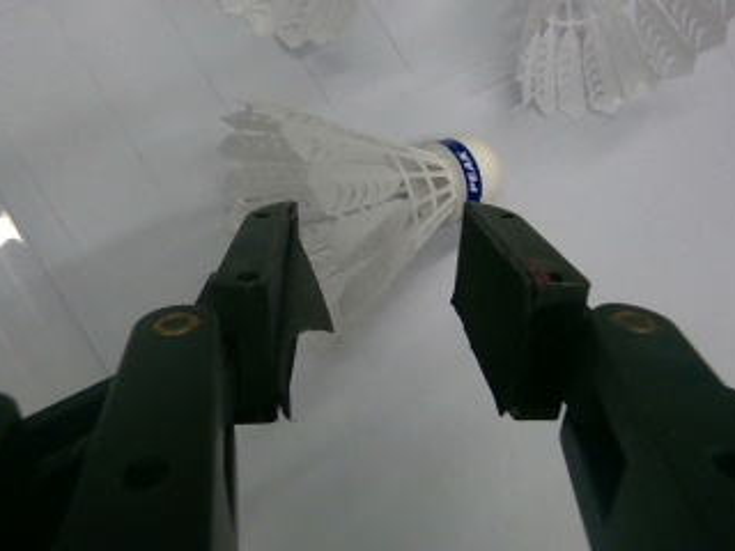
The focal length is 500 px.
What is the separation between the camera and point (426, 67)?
0.560ft

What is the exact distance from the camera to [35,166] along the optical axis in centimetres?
14.2

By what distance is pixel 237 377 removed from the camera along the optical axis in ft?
0.26

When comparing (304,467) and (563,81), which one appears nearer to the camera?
(304,467)

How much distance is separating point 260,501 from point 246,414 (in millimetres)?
77

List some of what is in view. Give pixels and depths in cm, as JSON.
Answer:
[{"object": "white feathered shuttlecock", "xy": [361, 196], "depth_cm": 12.0}]

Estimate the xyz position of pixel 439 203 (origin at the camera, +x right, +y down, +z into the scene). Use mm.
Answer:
(19, -19, 134)

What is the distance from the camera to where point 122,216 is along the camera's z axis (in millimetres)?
145

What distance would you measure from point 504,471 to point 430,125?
11.7 centimetres

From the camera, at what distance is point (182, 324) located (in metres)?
0.07

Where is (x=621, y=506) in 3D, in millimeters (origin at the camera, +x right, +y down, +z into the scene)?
(32, 29, 63)

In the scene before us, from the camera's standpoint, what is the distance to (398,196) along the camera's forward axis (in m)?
0.13

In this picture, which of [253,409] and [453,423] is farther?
[453,423]

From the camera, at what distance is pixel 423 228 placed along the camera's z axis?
5.25 inches

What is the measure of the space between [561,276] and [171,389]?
0.06 m

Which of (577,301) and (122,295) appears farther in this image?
(122,295)

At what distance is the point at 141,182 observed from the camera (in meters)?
0.15
